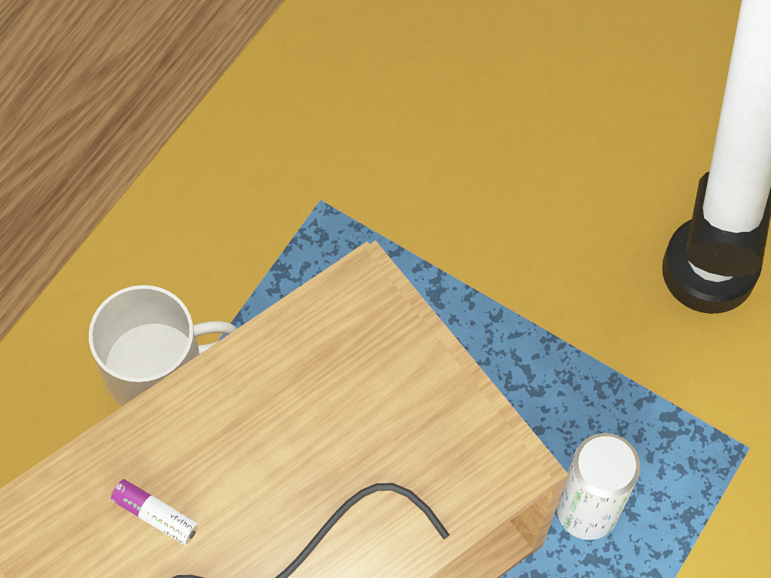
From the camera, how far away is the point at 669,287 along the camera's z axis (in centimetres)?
152.9

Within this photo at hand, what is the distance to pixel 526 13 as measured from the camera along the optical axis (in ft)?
5.427

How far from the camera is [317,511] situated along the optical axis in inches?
48.90

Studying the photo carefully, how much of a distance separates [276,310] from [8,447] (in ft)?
1.050

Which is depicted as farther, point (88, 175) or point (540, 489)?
point (88, 175)

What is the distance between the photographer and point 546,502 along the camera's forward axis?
51.46 inches

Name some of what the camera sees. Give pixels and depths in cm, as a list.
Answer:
- mug [144,339]: 151.0 cm
- can [598,485]: 132.4 cm

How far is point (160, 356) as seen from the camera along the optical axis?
150.4 cm

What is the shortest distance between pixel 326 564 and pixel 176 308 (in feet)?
1.068

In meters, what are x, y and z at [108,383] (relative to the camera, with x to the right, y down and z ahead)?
(-0.236, 0.081, 1.449)

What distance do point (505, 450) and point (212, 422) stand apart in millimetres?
220

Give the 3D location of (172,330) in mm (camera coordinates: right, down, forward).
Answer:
(-190, 37, 1514)

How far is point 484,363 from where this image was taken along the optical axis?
1.508 metres

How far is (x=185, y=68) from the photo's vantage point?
265.0 cm

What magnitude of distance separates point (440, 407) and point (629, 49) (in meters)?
0.522

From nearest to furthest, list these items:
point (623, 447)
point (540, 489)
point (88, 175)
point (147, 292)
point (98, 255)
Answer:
point (540, 489) < point (623, 447) < point (147, 292) < point (98, 255) < point (88, 175)

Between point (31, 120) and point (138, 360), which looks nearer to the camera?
point (138, 360)

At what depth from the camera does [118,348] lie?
1.506 m
